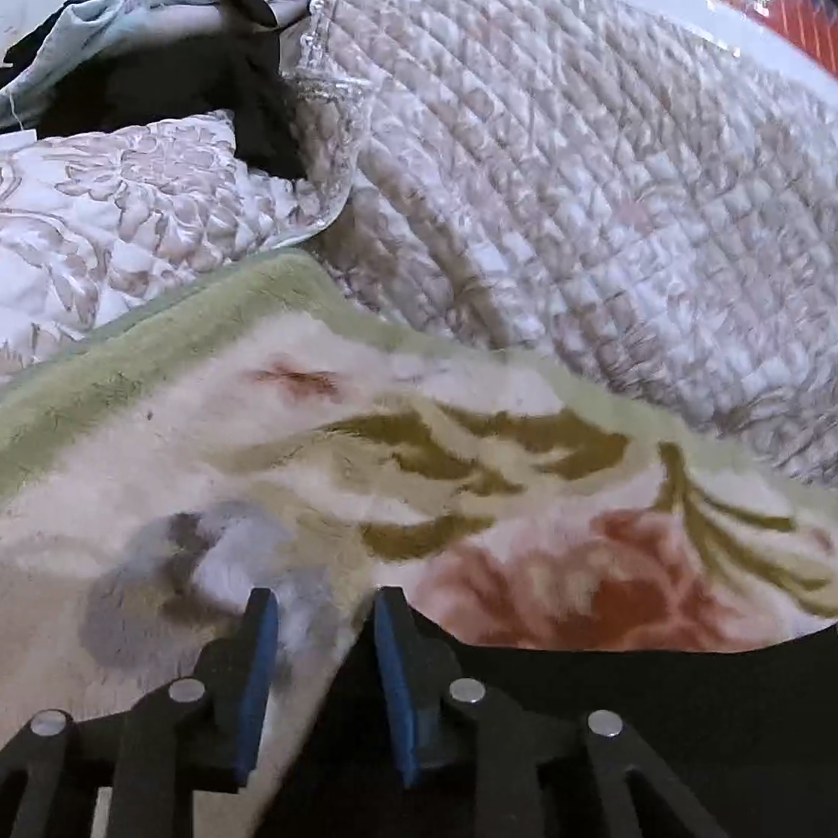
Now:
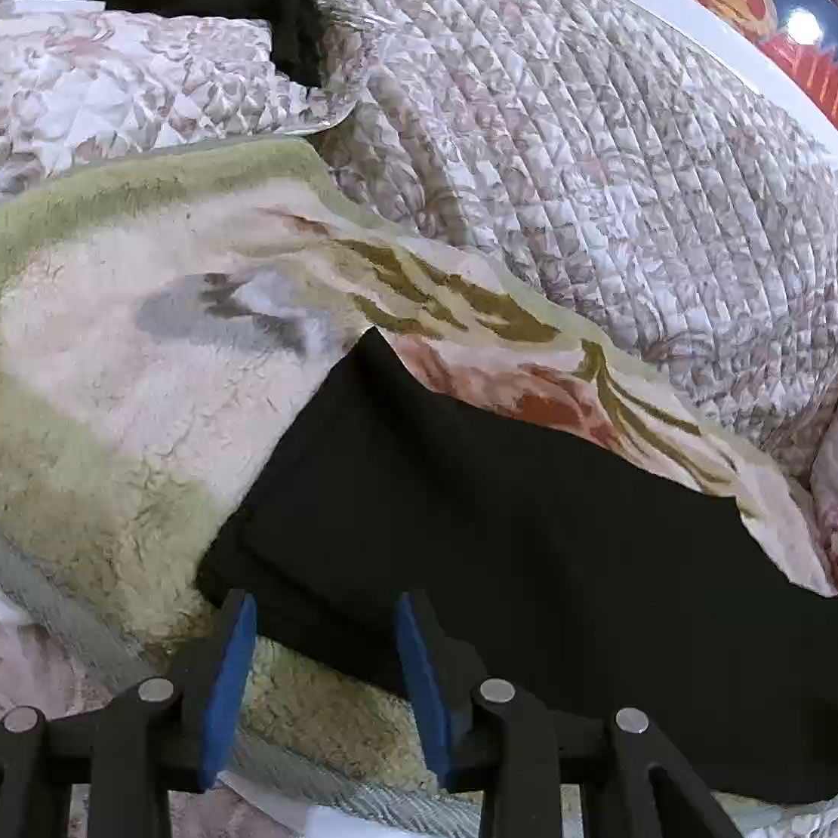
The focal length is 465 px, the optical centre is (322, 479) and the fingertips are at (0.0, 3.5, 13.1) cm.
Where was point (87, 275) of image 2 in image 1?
[19, 561]
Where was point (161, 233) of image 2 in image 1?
[115, 456]
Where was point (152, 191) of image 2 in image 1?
[91, 402]
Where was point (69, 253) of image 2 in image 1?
out of view
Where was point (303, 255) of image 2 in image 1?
[292, 470]
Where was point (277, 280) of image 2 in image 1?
[255, 531]
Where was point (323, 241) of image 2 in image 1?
[322, 424]
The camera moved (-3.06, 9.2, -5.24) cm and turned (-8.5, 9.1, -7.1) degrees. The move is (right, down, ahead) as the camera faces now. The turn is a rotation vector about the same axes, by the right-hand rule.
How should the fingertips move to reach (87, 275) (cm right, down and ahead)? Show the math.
Same point in image 1: (19, 561)
Lens distortion: large, but it has little effect on this depth
Without the rotation = (19, 561) rotated by (8.5, -9.1, 7.1) degrees = (-100, 450)
Shift in x = -100 − 87 = -187 px
Pixels from centre = -100 − 322 = -422 px
Depth = (focal length × move right − pixels from centre × move ahead) / shift = (465 × (-3.06) − (-422) × (-5.24)) / (-187) = (-1422.9 − 2211.28) / (-187) = -3634.18 / (-187) = 19.4 cm
Right of the camera ≈ -11.7 cm
Down from the camera ≈ -10.2 cm
Offset = (right, down, depth) − fingertips = (-11.7, -10.2, 19.4) − (0.0, 3.5, 13.1) = (-11.7, -13.7, 6.3) cm
Would the fingertips close on that exact spot? no
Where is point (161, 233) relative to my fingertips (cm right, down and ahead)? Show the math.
Same point in image 1: (115, 456)
Lens distortion: too large to triangulate
Estimated depth ≈ 23.4 cm
Right of the camera ≈ -9.4 cm
Down from the camera ≈ -14.5 cm
Offset = (right, down, depth) − fingertips = (-9.4, -14.5, 23.4) − (0.0, 3.5, 13.1) = (-9.4, -18.0, 10.3) cm
Would the fingertips close on that exact spot? no
